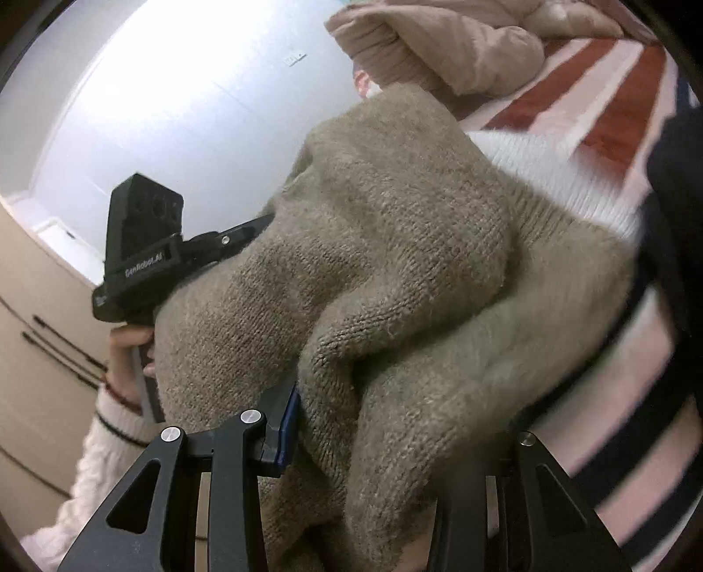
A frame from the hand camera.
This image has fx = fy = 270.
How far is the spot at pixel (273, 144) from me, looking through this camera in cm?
Around 169 cm.

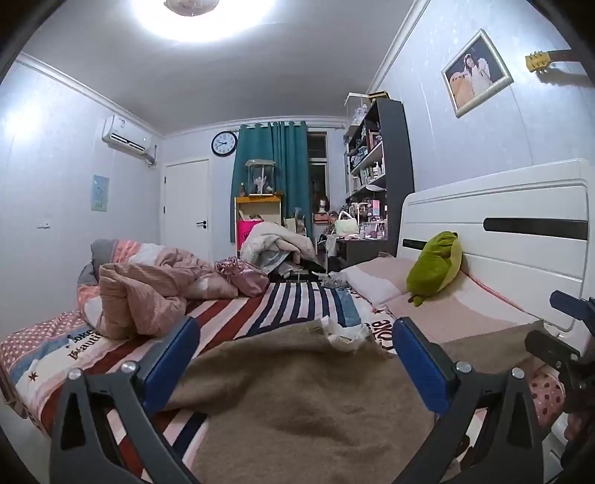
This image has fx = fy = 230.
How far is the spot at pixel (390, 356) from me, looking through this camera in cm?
Around 53 cm.

